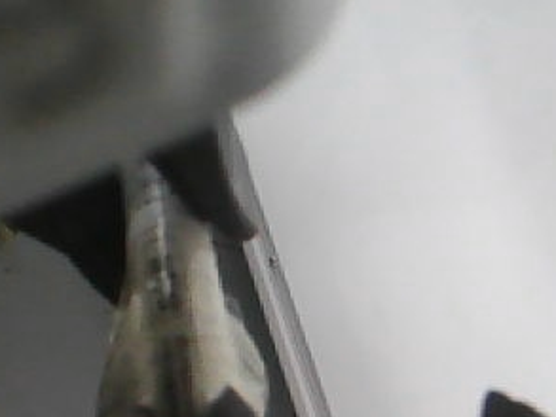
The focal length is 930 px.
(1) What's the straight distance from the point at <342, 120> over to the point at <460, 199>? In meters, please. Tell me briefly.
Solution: 0.066 m
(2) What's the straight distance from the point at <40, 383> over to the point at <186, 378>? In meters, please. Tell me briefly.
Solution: 0.979 m
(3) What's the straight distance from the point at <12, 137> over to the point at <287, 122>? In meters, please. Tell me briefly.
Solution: 0.299 m
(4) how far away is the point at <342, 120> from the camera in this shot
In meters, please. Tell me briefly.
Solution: 0.404 m, roughly.
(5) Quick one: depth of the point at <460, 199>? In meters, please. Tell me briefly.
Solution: About 0.367 m.
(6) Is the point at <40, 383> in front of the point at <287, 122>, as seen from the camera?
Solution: No
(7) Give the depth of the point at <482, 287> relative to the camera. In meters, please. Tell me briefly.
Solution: Estimated at 0.360 m.
